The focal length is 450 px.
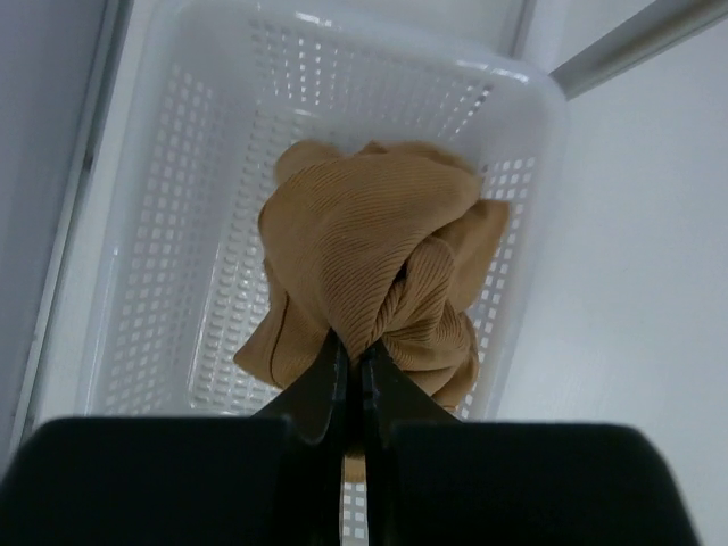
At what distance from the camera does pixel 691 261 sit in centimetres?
40.3

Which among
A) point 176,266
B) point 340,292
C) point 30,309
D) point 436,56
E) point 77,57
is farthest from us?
point 30,309

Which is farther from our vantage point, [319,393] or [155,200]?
[155,200]

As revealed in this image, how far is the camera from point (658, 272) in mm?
402

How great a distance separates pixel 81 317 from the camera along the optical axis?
0.381 metres

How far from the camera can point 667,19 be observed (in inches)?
7.89

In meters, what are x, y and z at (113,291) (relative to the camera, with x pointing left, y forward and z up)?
(0.161, 0.280, -0.009)

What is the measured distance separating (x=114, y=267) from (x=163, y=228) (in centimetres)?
4.6

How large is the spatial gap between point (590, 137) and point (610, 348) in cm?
19.3

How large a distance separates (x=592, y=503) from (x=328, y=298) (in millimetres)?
104

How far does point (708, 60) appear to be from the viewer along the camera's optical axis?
1.259ft

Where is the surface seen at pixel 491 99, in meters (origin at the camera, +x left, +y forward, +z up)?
(-0.085, 0.297, 0.120)

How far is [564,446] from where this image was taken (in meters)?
0.033

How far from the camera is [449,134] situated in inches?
14.10

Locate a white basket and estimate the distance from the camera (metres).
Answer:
[171, 229], 0.318 metres

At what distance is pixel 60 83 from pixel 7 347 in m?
0.229

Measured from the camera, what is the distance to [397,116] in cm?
34.9

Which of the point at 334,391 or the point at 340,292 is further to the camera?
the point at 340,292
